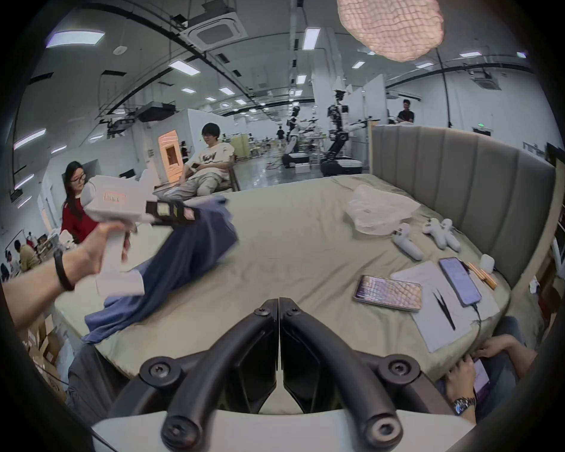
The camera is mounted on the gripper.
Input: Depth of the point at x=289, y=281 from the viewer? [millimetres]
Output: 391 millimetres
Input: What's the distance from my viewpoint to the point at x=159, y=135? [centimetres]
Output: 552.1 centimetres
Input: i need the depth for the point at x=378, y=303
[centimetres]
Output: 28.6 centimetres
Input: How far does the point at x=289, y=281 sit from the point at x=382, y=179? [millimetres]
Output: 952 millimetres
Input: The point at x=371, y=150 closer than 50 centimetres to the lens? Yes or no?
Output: No
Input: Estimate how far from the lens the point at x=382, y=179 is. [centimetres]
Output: 95.5 centimetres
